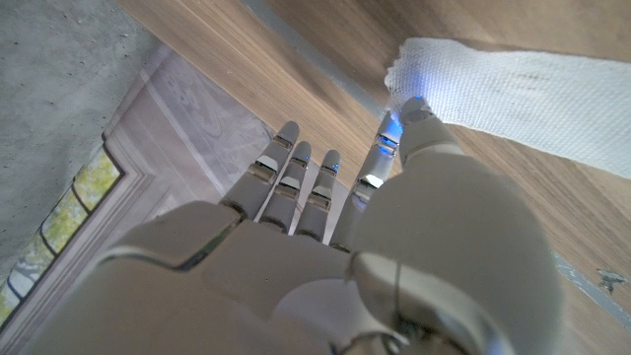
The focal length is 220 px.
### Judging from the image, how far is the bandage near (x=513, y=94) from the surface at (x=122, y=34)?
58.6 centimetres.

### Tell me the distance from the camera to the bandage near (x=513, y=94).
10.7 centimetres.

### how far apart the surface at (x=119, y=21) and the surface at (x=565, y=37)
58.0 centimetres.

